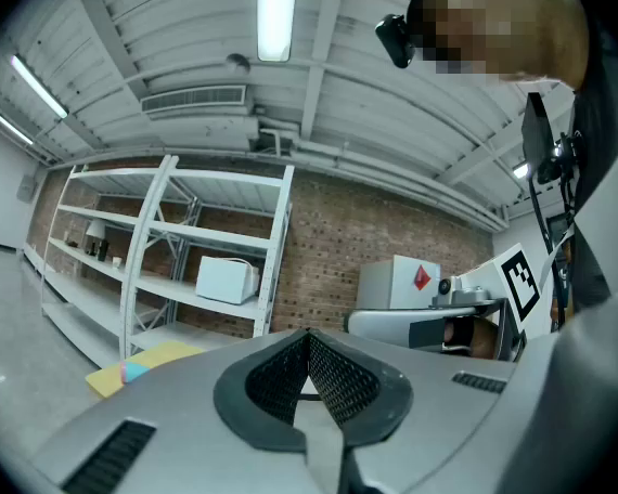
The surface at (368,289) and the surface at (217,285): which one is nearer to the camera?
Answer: surface at (217,285)
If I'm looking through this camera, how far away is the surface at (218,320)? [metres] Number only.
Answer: 1.43
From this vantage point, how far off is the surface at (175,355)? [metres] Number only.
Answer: 0.62
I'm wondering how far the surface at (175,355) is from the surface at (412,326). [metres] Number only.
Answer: 1.06
